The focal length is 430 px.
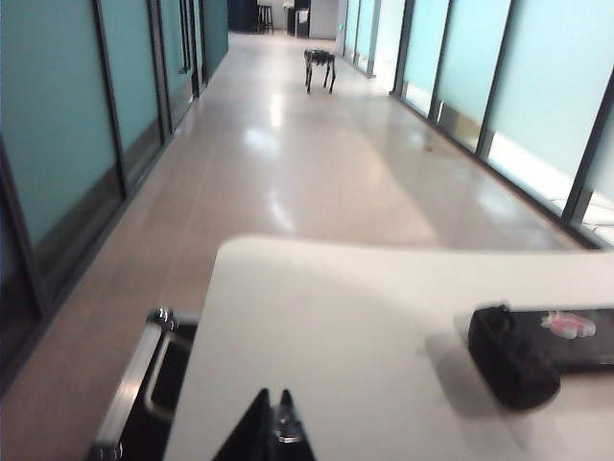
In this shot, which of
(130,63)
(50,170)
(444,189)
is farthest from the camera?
(444,189)

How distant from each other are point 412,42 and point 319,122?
1583mm

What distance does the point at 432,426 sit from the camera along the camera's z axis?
35.7 cm

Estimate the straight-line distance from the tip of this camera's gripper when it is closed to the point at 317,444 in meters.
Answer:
0.27

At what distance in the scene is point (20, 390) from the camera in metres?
1.20

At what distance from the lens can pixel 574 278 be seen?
57.5cm

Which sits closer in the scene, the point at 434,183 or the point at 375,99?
the point at 434,183

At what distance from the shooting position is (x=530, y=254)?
2.042ft

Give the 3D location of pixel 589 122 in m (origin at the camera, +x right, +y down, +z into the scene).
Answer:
(1.364, -0.543, 2.175)

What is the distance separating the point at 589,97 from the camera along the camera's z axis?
7.136 feet

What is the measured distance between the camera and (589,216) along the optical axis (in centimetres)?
231.1

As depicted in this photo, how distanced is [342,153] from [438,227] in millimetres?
1240

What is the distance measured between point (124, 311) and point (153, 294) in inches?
4.95

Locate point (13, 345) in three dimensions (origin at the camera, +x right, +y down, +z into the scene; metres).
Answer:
(-0.874, 0.329, 1.265)

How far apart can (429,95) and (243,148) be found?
204.5cm

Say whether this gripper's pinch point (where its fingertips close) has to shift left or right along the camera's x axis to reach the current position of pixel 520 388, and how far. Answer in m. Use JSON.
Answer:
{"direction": "right", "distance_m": 0.177}

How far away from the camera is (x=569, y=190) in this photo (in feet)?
7.61

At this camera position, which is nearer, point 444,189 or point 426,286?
point 426,286

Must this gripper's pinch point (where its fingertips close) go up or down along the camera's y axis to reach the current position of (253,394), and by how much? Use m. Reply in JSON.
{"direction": "down", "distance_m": 0.100}

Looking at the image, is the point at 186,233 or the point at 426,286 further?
the point at 186,233

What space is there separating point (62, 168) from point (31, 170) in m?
0.22

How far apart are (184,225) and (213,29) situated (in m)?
4.00

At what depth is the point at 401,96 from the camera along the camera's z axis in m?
5.09

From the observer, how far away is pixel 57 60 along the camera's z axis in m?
1.51

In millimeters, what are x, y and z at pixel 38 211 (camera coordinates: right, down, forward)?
(-889, -64, 1408)

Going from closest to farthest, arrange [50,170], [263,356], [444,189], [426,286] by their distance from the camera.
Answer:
[263,356]
[426,286]
[50,170]
[444,189]

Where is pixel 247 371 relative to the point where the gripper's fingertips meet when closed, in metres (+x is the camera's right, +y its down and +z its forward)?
(-0.052, 0.088, 0.298)
